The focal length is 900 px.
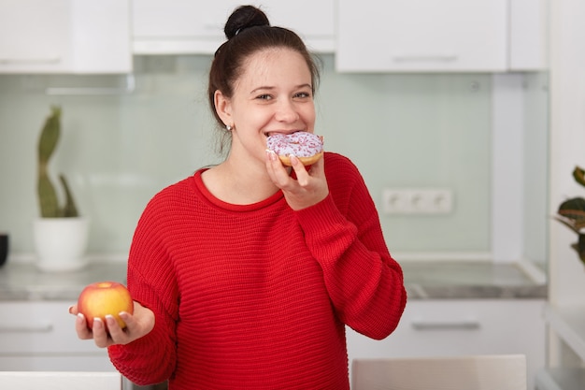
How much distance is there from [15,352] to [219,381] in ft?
4.56

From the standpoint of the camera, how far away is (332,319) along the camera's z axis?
5.18 feet

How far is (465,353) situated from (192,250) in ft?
4.63

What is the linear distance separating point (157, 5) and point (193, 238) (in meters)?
1.40

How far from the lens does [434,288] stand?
270 centimetres

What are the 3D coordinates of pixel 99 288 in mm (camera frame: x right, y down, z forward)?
(-287, 139, 1341)

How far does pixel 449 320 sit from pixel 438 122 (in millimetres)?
757

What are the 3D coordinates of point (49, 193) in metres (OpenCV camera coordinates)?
(-0.81, -0.01, 2.98)

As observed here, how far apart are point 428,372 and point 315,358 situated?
310mm

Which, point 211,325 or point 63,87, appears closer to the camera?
point 211,325

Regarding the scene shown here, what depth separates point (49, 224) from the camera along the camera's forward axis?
2.95 m

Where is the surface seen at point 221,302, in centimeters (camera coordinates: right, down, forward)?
(-12, 19, 155)

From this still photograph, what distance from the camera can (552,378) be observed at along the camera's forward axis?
2.29 meters

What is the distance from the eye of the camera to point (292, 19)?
9.07ft

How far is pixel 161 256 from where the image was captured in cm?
157

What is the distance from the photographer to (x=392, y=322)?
157cm

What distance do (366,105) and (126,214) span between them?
3.05ft

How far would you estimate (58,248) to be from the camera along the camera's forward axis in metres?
2.94

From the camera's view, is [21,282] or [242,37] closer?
[242,37]

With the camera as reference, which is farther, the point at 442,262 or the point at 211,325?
the point at 442,262

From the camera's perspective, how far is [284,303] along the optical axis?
1.55 metres
